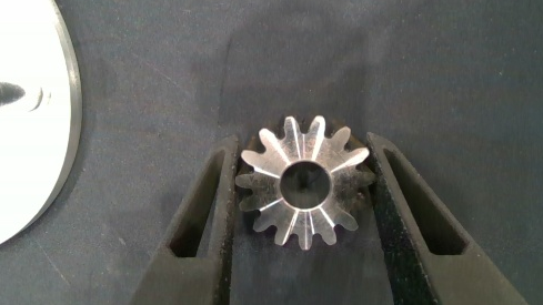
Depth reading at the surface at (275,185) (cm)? It's 11.2 cm away.
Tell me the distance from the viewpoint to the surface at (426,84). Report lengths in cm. I'd say 12.2 cm.
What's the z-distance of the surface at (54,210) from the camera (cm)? 13.8 cm, roughly.
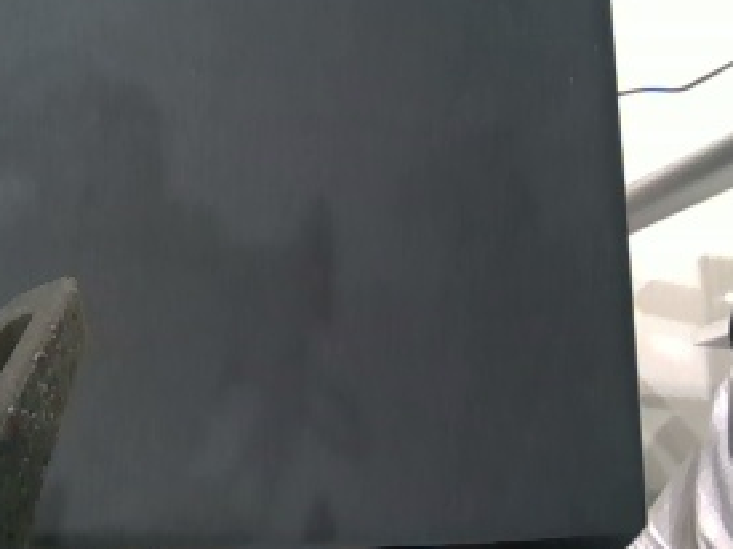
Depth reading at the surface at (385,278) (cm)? It's 35.4 cm away.
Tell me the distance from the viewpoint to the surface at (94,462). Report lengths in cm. I'd say 29.7 cm.
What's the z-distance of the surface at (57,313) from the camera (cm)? 11.1 cm, roughly.
